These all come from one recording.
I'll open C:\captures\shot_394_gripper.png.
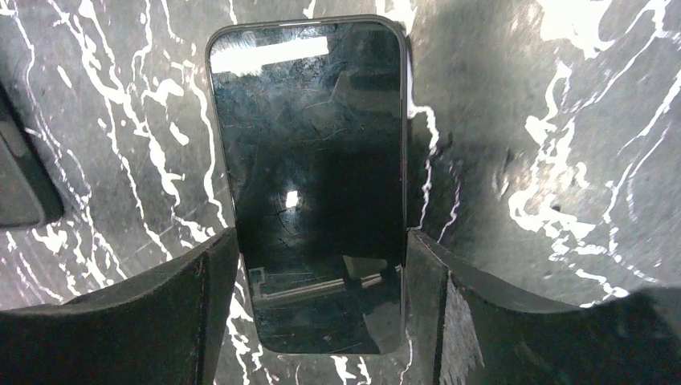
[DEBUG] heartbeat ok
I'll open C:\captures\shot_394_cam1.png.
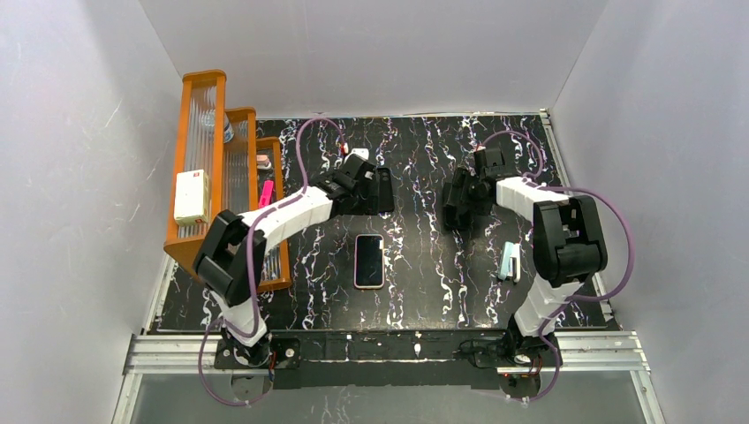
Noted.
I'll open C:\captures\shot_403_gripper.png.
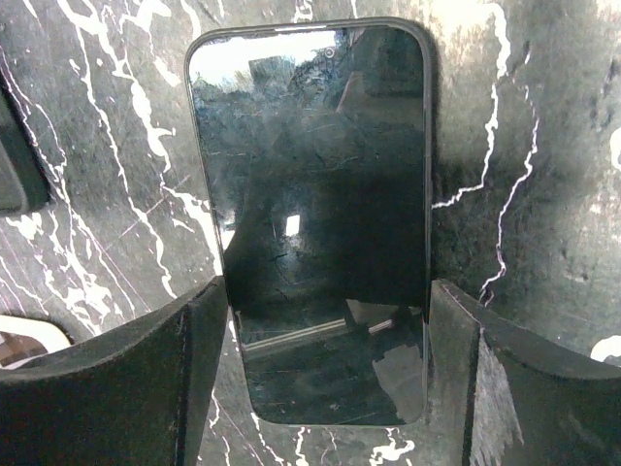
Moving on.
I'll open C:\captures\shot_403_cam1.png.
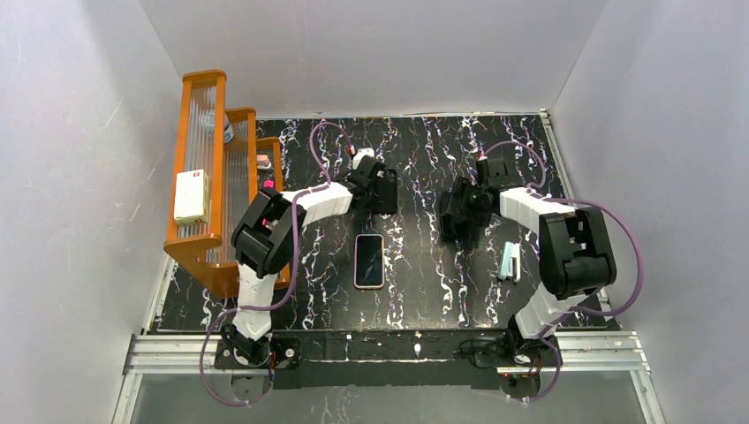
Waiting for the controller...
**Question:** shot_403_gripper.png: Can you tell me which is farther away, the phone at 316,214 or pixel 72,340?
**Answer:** Pixel 72,340

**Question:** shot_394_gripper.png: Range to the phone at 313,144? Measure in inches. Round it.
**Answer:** 5 inches

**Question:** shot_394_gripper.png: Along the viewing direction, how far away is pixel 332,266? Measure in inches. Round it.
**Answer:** 6 inches

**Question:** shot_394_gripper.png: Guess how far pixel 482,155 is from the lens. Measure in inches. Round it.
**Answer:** 5 inches

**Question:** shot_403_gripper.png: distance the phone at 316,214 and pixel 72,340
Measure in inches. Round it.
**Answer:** 8 inches

